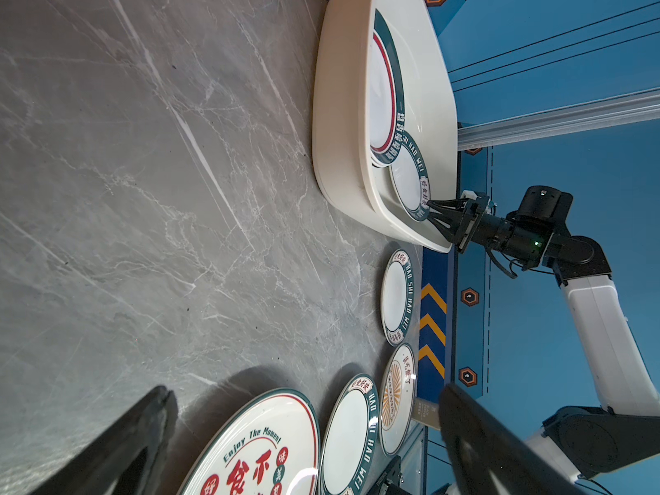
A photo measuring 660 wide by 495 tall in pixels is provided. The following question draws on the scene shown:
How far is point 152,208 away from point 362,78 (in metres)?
0.220

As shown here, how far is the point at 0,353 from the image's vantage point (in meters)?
0.128

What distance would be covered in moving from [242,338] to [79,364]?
12.5 cm

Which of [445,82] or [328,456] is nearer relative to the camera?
[328,456]

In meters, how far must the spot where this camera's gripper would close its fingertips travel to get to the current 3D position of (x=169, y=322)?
0.156

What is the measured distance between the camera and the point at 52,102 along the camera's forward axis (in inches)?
5.58

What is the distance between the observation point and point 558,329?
69.7cm

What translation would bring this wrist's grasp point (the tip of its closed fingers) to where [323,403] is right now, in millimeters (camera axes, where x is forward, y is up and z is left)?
(289, -150, 2)

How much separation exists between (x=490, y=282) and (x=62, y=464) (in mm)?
846

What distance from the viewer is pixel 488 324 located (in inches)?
30.18

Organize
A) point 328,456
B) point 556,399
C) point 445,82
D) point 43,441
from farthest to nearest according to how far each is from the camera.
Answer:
point 556,399 > point 445,82 > point 328,456 > point 43,441

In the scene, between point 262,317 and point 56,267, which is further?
point 262,317

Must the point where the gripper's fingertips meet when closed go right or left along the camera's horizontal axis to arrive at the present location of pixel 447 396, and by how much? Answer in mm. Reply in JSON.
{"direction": "right", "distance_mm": 49}

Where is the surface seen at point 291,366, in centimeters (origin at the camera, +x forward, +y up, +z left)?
(32.4, -13.0, 4.7)

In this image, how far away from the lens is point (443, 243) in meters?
0.619

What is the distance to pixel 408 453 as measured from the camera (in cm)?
71.1

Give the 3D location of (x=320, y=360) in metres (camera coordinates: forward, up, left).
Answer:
(0.376, -0.142, 0.015)

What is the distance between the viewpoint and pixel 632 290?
0.644 m

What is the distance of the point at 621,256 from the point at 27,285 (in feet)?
3.089

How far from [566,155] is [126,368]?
925 millimetres

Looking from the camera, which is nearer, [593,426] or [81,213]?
[81,213]

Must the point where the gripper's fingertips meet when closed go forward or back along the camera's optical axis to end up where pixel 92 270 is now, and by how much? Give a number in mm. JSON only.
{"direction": "forward", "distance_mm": 66}

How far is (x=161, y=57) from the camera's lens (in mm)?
191

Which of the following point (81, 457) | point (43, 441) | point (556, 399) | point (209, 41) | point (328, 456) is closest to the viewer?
point (81, 457)

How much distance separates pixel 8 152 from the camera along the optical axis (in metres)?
0.128

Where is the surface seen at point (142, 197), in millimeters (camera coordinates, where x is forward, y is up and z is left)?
(183, 33, 132)

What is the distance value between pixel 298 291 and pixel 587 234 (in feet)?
2.359
